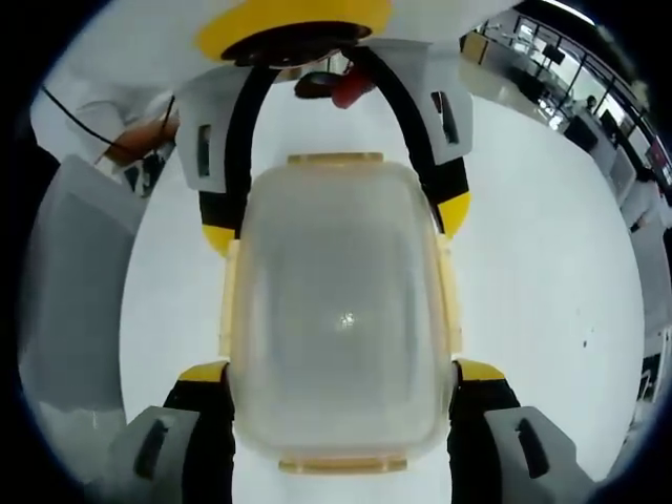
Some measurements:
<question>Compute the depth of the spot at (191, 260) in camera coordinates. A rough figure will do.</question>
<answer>187 mm</answer>
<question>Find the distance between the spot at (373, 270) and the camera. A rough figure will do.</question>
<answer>155 mm</answer>
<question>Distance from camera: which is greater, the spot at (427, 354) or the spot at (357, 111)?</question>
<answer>The spot at (357, 111)</answer>
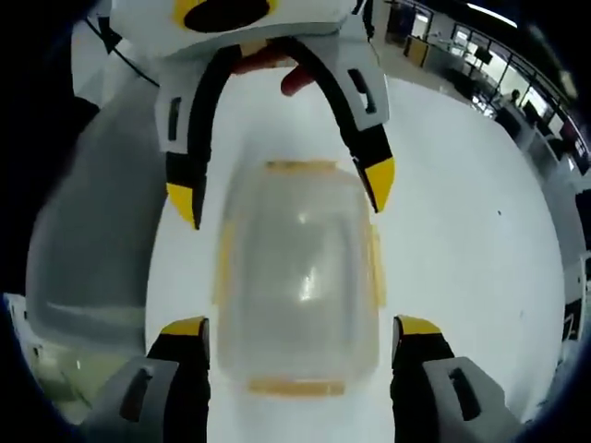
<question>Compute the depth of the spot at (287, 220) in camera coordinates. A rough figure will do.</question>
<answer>225 mm</answer>
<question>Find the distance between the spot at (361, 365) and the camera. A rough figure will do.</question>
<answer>158 mm</answer>
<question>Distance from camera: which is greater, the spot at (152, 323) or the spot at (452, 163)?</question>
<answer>The spot at (452, 163)</answer>
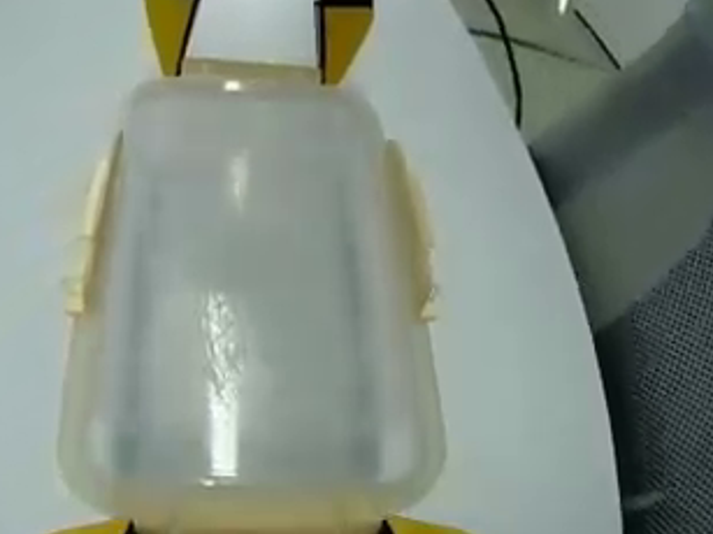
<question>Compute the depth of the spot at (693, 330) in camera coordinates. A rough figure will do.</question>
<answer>248 mm</answer>
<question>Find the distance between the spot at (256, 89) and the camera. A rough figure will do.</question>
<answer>205 mm</answer>
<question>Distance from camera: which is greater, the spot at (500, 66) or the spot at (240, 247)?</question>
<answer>The spot at (500, 66)</answer>
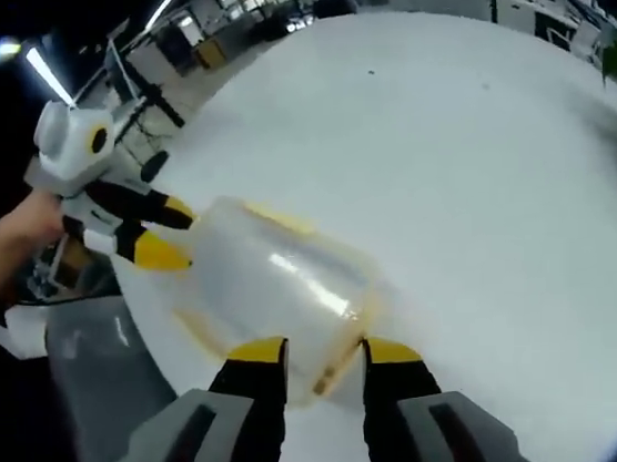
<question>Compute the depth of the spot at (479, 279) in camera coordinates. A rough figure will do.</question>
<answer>162 mm</answer>
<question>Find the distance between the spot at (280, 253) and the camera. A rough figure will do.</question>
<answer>250 mm</answer>
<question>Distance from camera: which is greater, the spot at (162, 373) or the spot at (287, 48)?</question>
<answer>The spot at (287, 48)</answer>
